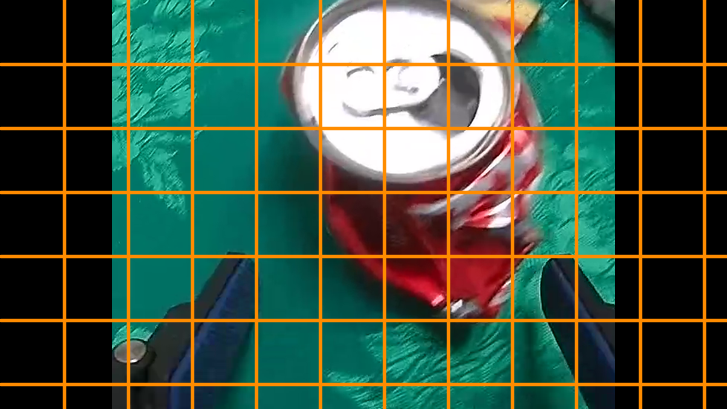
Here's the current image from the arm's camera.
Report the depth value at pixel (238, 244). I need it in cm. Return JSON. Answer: {"answer_cm": 13.8}
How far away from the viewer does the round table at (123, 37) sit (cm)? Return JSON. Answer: {"answer_cm": 17.8}
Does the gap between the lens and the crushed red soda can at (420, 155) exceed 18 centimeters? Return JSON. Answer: {"answer": false}
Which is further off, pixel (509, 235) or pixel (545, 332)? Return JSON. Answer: {"answer": "pixel (545, 332)"}
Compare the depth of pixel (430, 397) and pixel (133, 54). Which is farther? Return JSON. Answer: {"answer": "pixel (133, 54)"}
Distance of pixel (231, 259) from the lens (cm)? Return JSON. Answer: {"answer_cm": 11.4}
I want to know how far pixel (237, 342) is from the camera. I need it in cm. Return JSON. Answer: {"answer_cm": 10.6}
